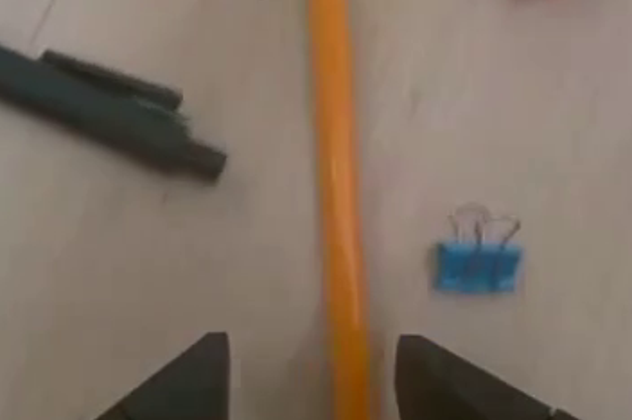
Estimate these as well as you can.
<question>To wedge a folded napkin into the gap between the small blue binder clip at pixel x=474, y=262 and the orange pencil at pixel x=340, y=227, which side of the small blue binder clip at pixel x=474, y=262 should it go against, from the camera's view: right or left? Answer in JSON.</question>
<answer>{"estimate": "left"}</answer>
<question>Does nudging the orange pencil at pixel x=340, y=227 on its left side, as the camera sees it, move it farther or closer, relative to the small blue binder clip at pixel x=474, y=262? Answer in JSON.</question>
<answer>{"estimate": "closer"}</answer>
